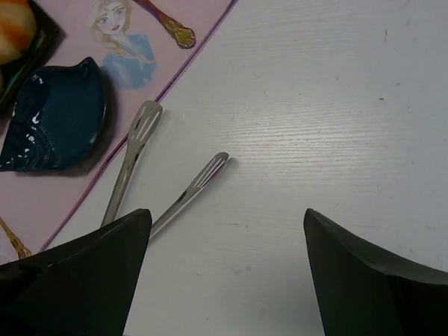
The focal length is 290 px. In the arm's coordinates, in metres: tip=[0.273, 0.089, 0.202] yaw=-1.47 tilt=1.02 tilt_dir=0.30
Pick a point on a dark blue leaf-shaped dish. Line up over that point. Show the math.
Dark blue leaf-shaped dish: pixel (52, 115)
Spot straight below the gripper: (285, 214)
Gap right in the image ~ -0.325 m
Gap up in the image ~ 0.137 m
Image right, in the arm's axes = (cos(yaw), sin(yaw)) = (cos(-1.47), sin(-1.47)) = (0.101, -0.995)
Image up, in the arm's axes = (-sin(yaw), cos(yaw)) = (0.995, 0.101)
Move = gap right * image right + gap up * image up = -0.325 * (0.101, -0.995) + 0.137 * (0.995, 0.101) = (0.103, 0.337) m
Goal = tip + move = (0.273, 0.089) + (0.103, 0.337) = (0.376, 0.426) m
Distance to move = sqrt(0.103**2 + 0.337**2) = 0.352 m
Lined up already (within 0.02 m)? 0.352 >= 0.02, so no
